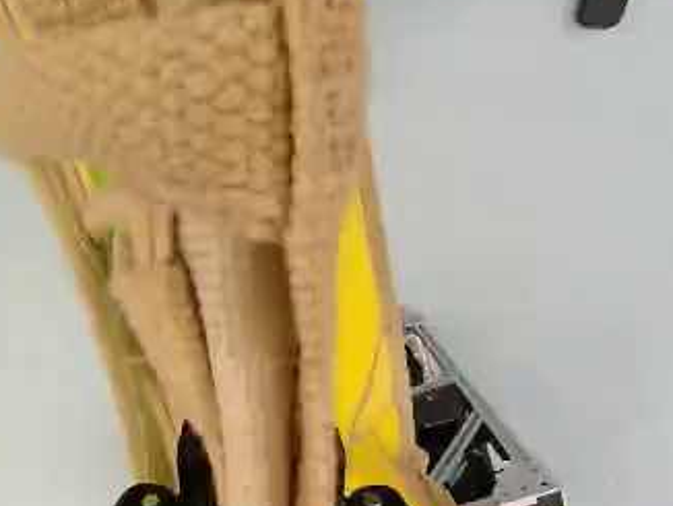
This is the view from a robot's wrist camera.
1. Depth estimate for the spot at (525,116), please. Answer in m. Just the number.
0.991
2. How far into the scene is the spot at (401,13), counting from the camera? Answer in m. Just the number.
0.912
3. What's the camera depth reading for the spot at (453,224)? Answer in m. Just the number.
1.018
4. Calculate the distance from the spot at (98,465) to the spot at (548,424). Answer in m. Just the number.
1.021
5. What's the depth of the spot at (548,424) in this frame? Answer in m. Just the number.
1.158
